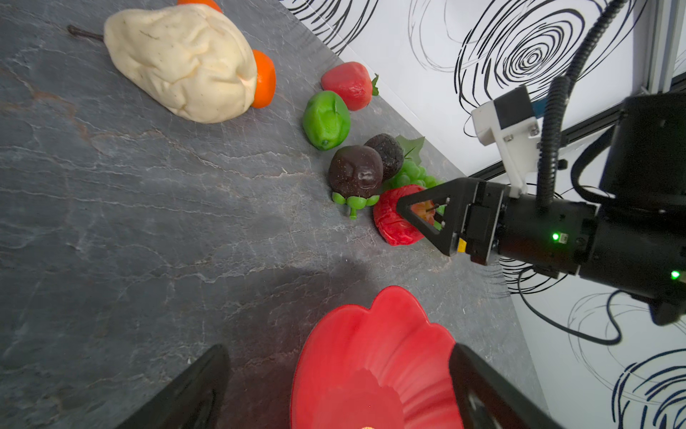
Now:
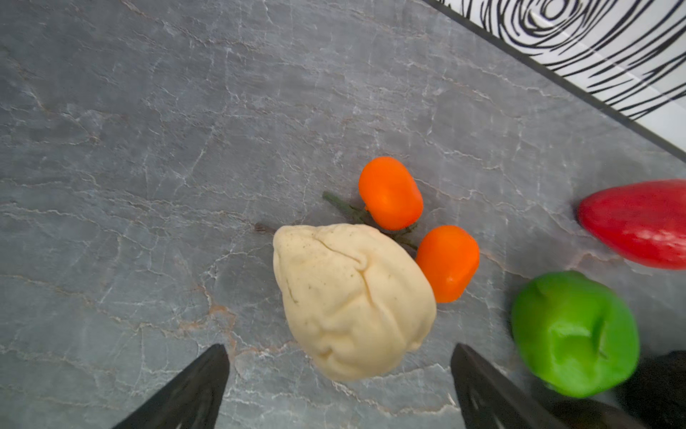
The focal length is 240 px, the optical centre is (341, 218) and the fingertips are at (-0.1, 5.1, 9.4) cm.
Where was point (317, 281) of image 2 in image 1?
[172, 22]
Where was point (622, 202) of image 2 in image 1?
[335, 72]
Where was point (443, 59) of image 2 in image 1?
out of view
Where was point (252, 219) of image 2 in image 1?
[59, 23]
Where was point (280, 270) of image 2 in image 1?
[127, 35]
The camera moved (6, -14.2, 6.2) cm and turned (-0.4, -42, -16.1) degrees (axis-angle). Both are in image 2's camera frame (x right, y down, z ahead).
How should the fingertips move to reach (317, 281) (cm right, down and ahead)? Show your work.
Same point in image 1: (172, 22)
Lens distortion: small, but non-square pixels can throw off triangulation
Depth ≈ 10.1 cm
Right of the camera ≈ -1.0 cm
Down from the camera ≈ 2.5 cm
From the fingertips = (right, down, depth) - fingertips = (-1.0, 2.5, 10.1) - (-0.1, 5.1, 9.4) = (-0.9, -2.6, 0.7) cm
Between the fingers? no
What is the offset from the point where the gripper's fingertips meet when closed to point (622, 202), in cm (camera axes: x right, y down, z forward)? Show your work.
Same point in image 1: (335, 72)
Lens distortion: small, but non-square pixels can throw off triangulation
Depth ≈ 17.1 cm
Right of the camera ≈ 20.2 cm
Down from the camera ≈ -1.1 cm
From the fingertips = (right, down, depth) - fingertips = (20.2, -1.1, 17.1) - (-0.1, 5.1, 9.4) = (20.3, -6.2, 7.7) cm
Between the fingers? no
